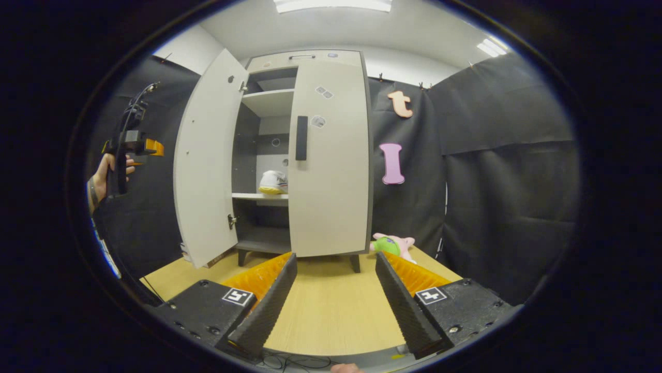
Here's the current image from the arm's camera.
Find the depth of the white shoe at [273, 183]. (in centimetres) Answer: 48.6
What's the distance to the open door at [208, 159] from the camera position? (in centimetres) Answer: 38.0
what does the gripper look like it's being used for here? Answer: It seems to be putting a shoe into a cabinet or taking it out.
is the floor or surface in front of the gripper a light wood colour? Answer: Yes, it's a light wood colour.
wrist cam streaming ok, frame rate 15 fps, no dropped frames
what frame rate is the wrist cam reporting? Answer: 15 fps
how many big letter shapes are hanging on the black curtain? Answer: There are two letter shapes on the curtain.
